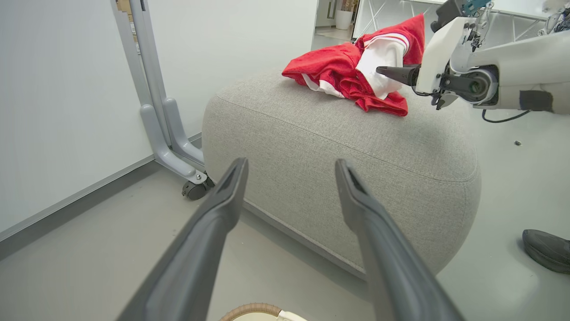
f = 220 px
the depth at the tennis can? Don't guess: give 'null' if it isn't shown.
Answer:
null
camera to pixel [165, 129] distance pls
Answer:
Roughly 67.8 cm from the viewpoint.
how far is pixel [254, 183] from the light-grey seat seen at [338, 147] in real life
Don't guess: give 'null' if it isn't shown.
Answer:
Around 20.1 cm.
How far does pixel [190, 169] sit from pixel [495, 57]?
Answer:
68.0 cm
Pixel [497, 280] further away than the clothing? Don't guess: give 'null' if it isn't shown.
Answer:
yes
